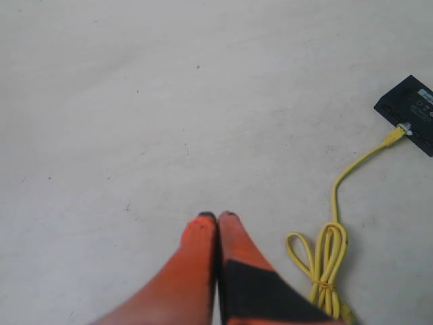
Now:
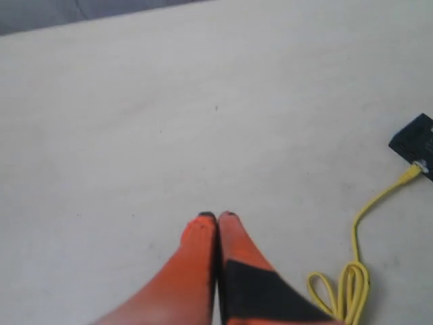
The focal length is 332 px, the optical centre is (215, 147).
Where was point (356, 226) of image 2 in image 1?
[336, 187]
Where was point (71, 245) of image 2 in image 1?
[46, 205]
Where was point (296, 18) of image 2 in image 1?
out of view
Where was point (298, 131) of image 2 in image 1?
[284, 92]
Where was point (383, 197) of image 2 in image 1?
[365, 159]
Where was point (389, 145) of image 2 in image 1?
[374, 108]
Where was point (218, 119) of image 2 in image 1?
[200, 77]
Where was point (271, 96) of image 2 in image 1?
[257, 54]
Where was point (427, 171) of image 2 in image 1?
[410, 134]
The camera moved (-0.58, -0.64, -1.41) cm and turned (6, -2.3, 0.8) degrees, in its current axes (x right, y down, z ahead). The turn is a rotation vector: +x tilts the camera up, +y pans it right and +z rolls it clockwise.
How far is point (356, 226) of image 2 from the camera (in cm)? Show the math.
Match in image 1: (336, 187)
Lens distortion: small
Corrected for the turn = (336, 187) rotated by (-6, 2.3, -0.8) degrees = (355, 222)
Parallax in y = 222 - 226 = -4 px, too small to triangulate
Depth: about 36.4 cm
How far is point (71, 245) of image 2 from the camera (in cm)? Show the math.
Match in image 1: (46, 205)
Lens distortion: small
Corrected for the turn = (46, 205) rotated by (-6, 2.3, -0.8) degrees = (60, 242)
Parallax in x = 60 - 71 = -11 px
Pixels from centre = 60 - 215 = -155 px
Depth = (focal length * move right - pixels from centre * move ahead) / parallax = (332 * (-0.58) - (-155) * (-1.41)) / (-11) = (-192.56 - 218.55) / (-11) = -411.11 / (-11) = 37.4 cm
